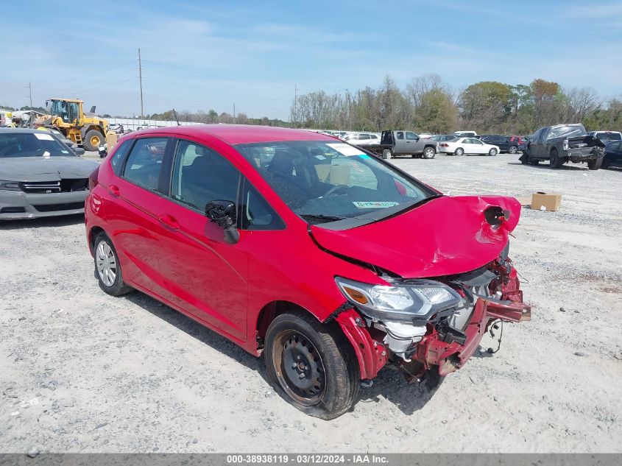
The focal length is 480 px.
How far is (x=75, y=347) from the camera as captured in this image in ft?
13.0

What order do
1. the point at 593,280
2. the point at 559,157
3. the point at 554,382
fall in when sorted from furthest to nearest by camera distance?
the point at 559,157, the point at 593,280, the point at 554,382

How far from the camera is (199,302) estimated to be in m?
3.73

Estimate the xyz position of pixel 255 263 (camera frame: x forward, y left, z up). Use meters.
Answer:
(3.16, 0.36, -0.20)

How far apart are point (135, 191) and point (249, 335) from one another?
188cm

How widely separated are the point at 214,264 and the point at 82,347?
4.83 ft

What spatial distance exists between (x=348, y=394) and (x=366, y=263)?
819mm

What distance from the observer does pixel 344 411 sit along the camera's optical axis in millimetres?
3004

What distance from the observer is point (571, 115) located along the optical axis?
75.0 meters

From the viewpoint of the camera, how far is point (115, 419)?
308cm

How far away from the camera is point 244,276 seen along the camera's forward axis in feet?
10.7

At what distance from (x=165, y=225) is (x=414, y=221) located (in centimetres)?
197

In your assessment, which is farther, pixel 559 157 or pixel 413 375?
pixel 559 157

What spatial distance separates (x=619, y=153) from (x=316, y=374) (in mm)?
25227

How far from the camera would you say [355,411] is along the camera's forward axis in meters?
3.17

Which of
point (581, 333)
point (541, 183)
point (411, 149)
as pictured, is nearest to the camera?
point (581, 333)

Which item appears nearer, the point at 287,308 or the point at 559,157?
the point at 287,308

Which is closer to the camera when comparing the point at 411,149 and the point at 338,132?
the point at 411,149

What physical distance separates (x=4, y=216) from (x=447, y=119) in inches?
2898

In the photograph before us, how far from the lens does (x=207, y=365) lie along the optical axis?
147 inches

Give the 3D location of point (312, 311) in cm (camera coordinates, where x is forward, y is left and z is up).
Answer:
(284, -1, -46)

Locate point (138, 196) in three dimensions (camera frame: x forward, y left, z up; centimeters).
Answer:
(430, 154, 33)

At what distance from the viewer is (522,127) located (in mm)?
76062
